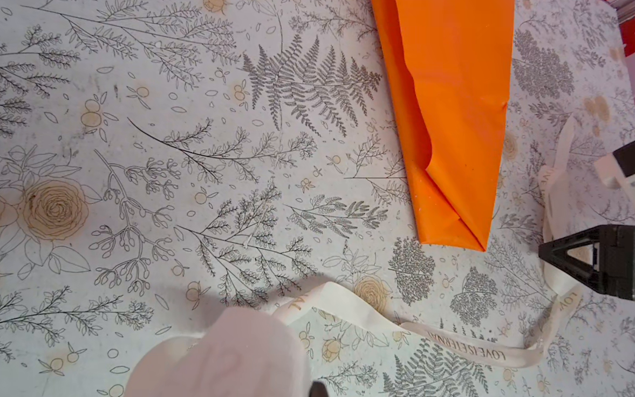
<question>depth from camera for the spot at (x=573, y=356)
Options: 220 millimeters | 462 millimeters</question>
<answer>462 millimeters</answer>
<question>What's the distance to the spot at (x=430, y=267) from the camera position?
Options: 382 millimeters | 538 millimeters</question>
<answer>382 millimeters</answer>
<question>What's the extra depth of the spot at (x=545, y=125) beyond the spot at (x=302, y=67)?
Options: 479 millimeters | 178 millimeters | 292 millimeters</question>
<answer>178 millimeters</answer>
